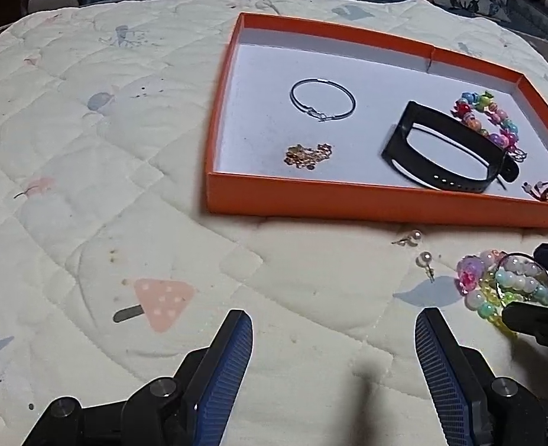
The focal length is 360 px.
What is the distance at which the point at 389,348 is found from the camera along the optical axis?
0.506 feet

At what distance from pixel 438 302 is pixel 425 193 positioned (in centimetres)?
5.7

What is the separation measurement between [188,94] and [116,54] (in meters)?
0.105

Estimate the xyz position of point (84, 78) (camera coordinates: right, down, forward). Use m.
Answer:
(-0.162, -0.117, 0.257)

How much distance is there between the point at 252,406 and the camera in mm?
136

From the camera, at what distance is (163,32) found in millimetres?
307

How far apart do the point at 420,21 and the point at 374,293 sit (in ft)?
1.279

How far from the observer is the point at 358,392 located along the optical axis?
0.141 m

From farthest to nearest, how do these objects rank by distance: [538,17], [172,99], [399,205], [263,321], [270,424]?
[538,17]
[172,99]
[399,205]
[263,321]
[270,424]

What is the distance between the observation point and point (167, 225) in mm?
182

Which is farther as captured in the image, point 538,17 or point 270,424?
point 538,17

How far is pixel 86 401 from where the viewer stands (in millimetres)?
127

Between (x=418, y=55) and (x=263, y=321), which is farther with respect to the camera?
(x=418, y=55)

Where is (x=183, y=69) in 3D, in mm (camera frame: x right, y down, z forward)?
(-76, -121, 268)

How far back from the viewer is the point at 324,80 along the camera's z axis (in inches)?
10.66

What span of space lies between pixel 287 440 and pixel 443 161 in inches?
8.08

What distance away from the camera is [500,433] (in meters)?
0.056

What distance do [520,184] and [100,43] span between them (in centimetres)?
39.4

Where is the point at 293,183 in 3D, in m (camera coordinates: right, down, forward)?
(0.009, -0.018, 0.169)

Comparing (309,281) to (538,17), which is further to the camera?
(538,17)

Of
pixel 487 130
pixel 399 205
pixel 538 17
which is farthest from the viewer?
pixel 538 17

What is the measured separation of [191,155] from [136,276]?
0.083 m

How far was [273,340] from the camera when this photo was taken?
0.153 m
